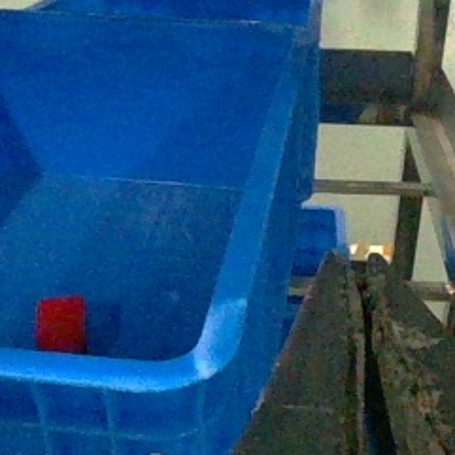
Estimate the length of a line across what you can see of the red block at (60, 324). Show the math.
True size: about 3.1 cm
Edge pixels: (36, 324), (85, 324)
Size in the image = 85 - 36 = 49 px
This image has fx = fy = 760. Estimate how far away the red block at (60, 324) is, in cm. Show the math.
Distance from the camera = focal length * true size / size in the image = 760 * 3.1 / 49 = 48.1 cm
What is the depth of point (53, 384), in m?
0.270
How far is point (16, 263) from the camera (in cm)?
61.1
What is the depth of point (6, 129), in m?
0.719
